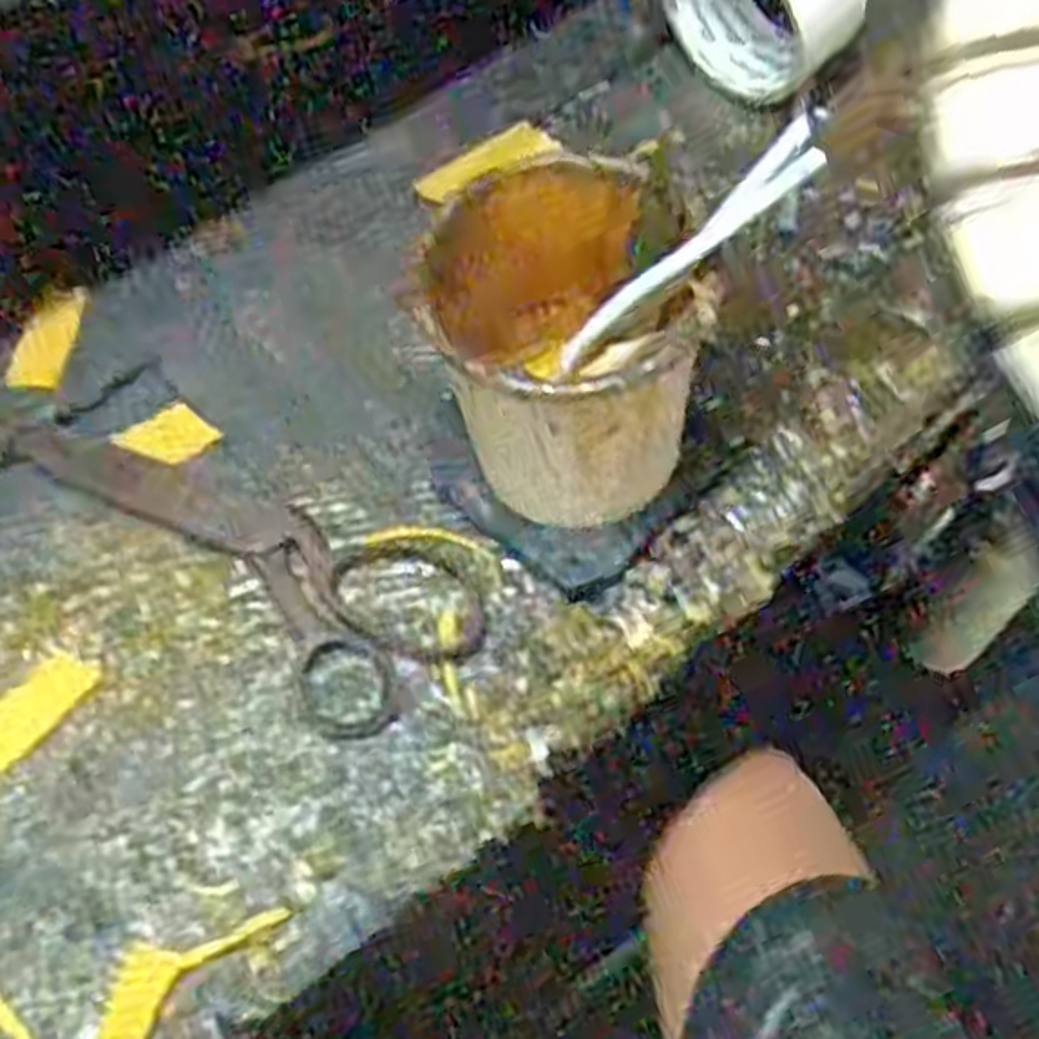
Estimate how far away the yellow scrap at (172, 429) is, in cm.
46.8
